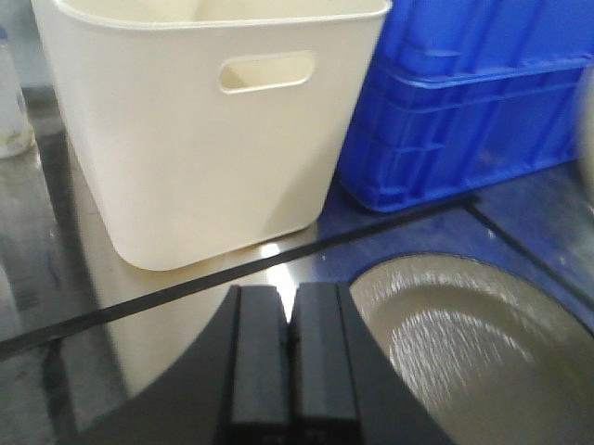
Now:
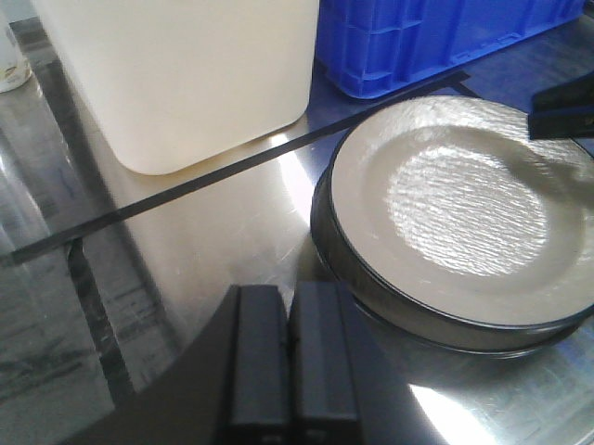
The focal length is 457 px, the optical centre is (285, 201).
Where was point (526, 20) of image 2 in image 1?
[536, 154]
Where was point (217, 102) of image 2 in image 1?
[234, 203]
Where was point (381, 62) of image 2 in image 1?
[399, 178]
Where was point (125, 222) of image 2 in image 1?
[111, 324]
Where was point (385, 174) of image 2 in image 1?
[411, 306]
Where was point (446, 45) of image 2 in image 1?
[462, 169]
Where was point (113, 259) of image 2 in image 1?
[92, 370]
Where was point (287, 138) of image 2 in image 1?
[298, 245]
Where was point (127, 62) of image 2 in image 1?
[151, 156]
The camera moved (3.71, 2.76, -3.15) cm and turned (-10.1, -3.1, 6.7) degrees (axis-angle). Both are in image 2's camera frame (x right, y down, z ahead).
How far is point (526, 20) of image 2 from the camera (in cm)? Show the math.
Same point in image 1: (536, 154)
Lens distortion: small
Corrected for the turn = (536, 154) rotated by (10.1, 3.1, -6.7) degrees = (568, 34)
Disparity in x = 568 − 526 = 42 px
Pixels from centre = 568 − 285 = 283 px
Depth = (focal length × move right − pixels from centre × move ahead) ÷ disparity = (457 × 3.71 − 283 × (-3.15)) ÷ 42 = (1695.47 − (-891.45)) ÷ 42 = 2586.92 ÷ 42 = 61.6 cm
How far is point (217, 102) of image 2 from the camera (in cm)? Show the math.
Same point in image 1: (234, 203)
Lens distortion: small
Corrected for the turn = (234, 203) rotated by (10.1, 3.1, -6.7) degrees = (254, 127)
Disparity in x = 254 − 217 = 37 px
Pixels from centre = 254 − 285 = -31 px
Depth = (focal length × move right − pixels from centre × move ahead) ÷ disparity = (457 × 3.71 − (-31) × (-3.15)) ÷ 37 = (1695.47 − 97.65) ÷ 37 = 1597.82 ÷ 37 = 43.2 cm
